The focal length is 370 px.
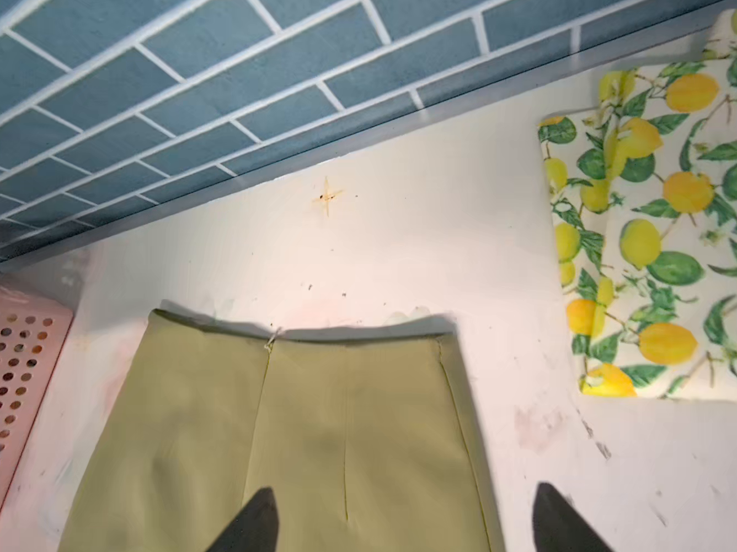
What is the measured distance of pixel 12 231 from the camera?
53.7 centimetres

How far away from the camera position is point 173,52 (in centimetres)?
28.0

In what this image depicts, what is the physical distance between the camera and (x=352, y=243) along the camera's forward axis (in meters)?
0.307

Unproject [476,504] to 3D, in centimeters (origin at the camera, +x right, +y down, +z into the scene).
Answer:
(6.6, 13.1, 21.7)

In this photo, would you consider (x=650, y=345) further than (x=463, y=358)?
No

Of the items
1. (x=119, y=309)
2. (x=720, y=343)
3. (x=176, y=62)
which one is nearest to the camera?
(x=720, y=343)

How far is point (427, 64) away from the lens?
288 millimetres

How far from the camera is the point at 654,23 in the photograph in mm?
255

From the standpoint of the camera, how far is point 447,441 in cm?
23.4

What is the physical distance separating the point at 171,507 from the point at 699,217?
0.429m

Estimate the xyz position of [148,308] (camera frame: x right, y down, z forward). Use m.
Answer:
(-0.225, 0.033, 0.405)

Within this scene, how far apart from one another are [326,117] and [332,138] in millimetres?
27

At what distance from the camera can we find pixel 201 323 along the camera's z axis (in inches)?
14.34

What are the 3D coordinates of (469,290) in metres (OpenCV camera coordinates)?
(0.071, 0.010, 0.252)

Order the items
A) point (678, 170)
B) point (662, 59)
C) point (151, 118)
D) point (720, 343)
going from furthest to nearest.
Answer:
point (151, 118)
point (662, 59)
point (678, 170)
point (720, 343)

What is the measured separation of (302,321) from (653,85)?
27.9cm

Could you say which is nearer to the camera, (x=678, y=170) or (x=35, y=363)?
(x=678, y=170)

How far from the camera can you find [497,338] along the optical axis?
236 mm

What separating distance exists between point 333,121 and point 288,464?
27.3cm

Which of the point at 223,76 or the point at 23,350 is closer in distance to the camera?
the point at 223,76

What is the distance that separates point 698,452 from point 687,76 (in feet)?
0.632

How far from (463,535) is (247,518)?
186 mm

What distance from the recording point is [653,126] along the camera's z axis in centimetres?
20.3
